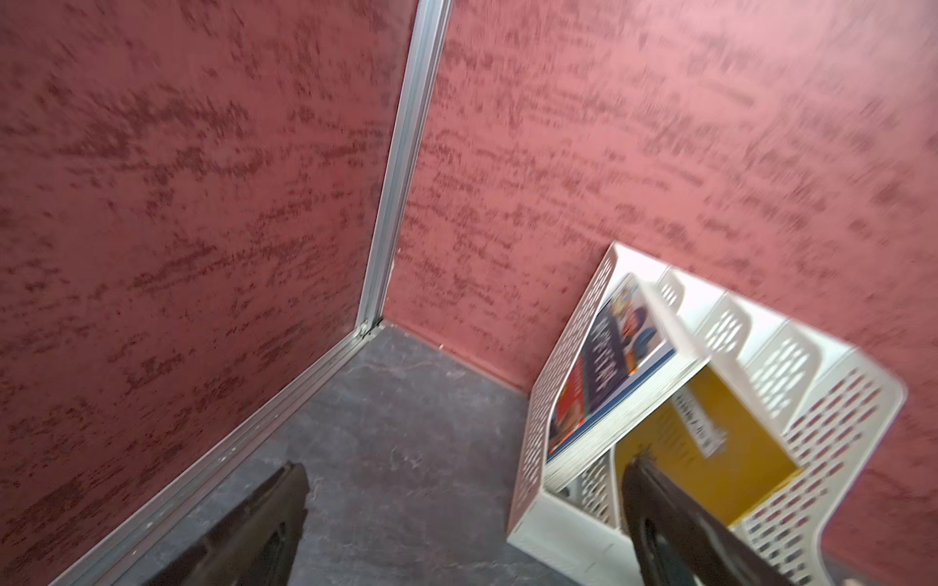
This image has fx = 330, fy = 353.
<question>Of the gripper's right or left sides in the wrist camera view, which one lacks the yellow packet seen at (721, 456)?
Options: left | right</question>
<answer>left</answer>
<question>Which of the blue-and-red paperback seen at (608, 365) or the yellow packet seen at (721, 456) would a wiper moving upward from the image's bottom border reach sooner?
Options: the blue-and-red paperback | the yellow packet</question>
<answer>the yellow packet</answer>
